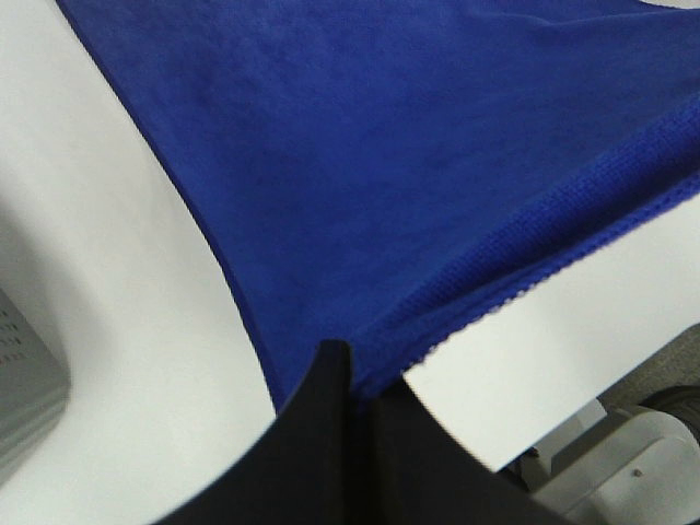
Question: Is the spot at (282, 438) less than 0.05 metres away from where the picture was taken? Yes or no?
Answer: No

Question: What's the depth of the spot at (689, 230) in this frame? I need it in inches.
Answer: ~18.4 inches

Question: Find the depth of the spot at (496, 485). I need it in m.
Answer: ~0.067 metres

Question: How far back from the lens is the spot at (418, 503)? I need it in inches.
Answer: ~2.4 inches

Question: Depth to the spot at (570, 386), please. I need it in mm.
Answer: ~437 millimetres

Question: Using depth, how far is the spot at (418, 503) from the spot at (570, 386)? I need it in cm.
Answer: ~42.2 centimetres

